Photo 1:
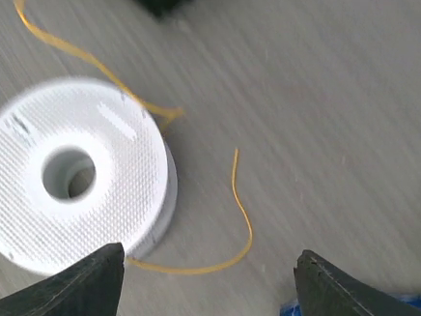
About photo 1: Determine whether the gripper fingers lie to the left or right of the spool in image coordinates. Right
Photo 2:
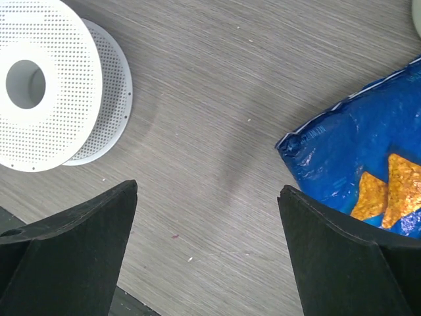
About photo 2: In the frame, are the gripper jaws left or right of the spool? Right
